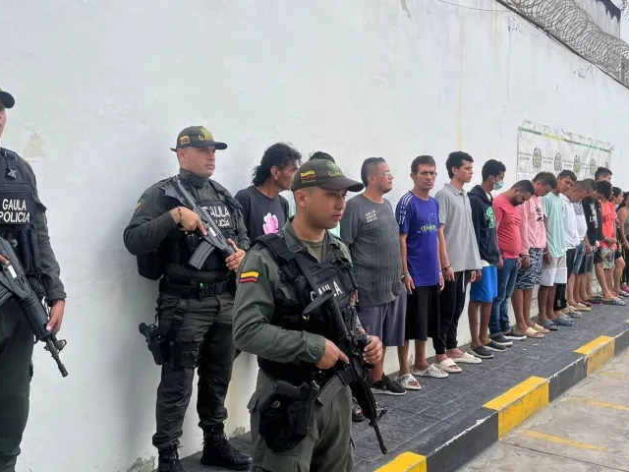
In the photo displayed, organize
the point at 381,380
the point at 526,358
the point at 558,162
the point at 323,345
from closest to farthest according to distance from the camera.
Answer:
the point at 323,345 → the point at 381,380 → the point at 526,358 → the point at 558,162

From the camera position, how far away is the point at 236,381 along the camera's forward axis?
3731 mm

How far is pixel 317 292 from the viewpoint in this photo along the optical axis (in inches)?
81.4

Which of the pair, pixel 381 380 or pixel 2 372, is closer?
pixel 2 372

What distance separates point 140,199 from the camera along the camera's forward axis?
2989mm

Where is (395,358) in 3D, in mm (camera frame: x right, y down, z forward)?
(722, 1092, 5226)

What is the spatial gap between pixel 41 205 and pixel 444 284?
3.57 m

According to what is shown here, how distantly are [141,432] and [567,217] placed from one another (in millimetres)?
6036

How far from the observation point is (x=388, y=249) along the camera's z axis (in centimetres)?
422

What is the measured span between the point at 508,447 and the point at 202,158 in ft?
9.31

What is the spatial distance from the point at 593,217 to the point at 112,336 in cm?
702

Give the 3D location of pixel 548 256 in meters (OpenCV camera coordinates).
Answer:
(2.74, 0.24, 6.90)

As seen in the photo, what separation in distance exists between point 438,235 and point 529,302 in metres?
2.33

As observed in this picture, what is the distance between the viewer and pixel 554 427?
4393mm

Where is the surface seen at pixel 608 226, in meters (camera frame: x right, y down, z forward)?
(4.33, -0.14, 8.72)

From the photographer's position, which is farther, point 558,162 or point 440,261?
point 558,162

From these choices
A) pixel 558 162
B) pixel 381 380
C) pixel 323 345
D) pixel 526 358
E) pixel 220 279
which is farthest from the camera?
pixel 558 162

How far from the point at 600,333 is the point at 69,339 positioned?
5.99m

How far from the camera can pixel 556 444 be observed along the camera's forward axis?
405 cm

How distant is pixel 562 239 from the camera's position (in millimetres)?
7038

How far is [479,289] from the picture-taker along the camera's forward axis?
18.5 feet

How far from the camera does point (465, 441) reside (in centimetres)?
374

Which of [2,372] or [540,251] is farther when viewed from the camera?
[540,251]
